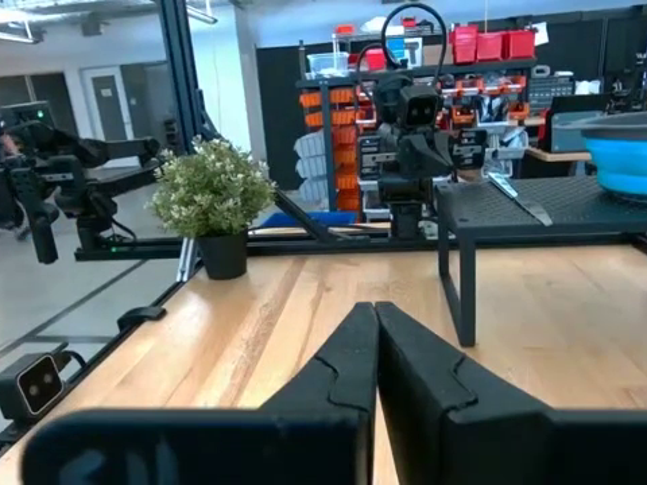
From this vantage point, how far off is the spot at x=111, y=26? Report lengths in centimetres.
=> 457.1 centimetres.
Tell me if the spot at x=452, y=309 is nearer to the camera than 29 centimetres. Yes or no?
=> No.
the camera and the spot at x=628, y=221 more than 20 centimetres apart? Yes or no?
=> Yes.
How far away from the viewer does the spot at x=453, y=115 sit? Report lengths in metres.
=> 2.225 metres.
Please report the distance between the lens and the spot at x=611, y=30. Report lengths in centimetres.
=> 392.2 centimetres.
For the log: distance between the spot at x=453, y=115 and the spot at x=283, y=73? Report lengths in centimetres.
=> 247.6 centimetres.
